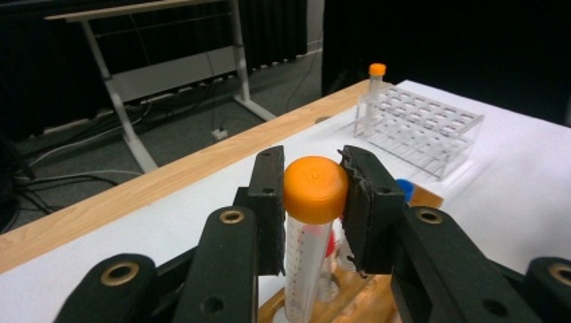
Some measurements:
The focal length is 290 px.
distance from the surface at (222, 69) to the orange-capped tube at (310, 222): 73.6 inches
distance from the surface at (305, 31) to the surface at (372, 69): 94.8 inches
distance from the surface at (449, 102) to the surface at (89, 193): 58.1 inches
